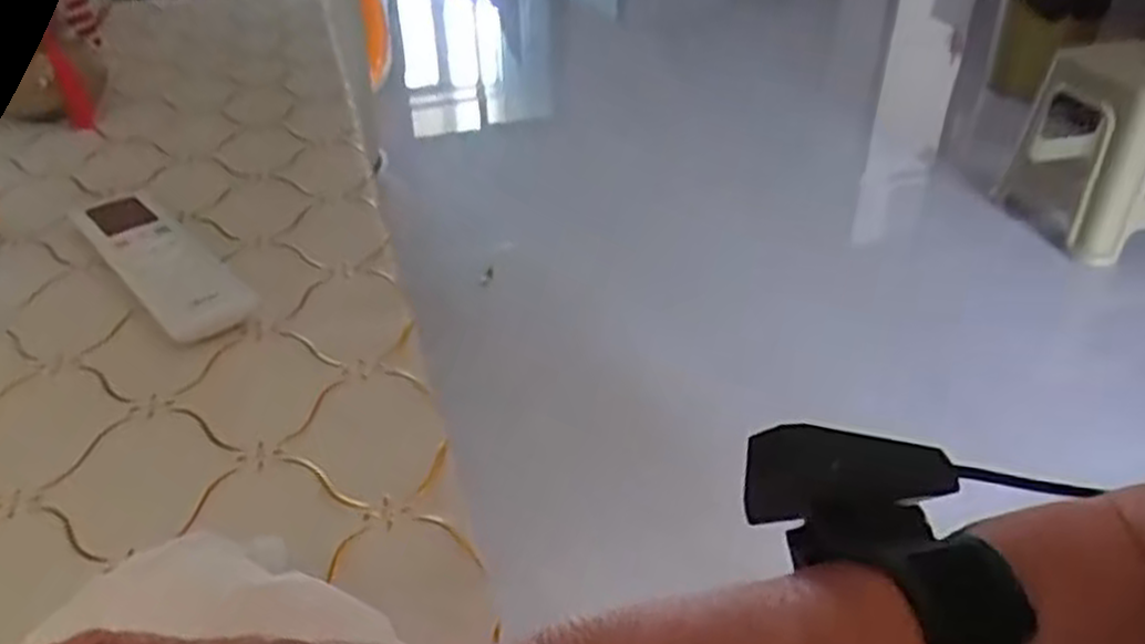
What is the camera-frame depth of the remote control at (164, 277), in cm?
51.1
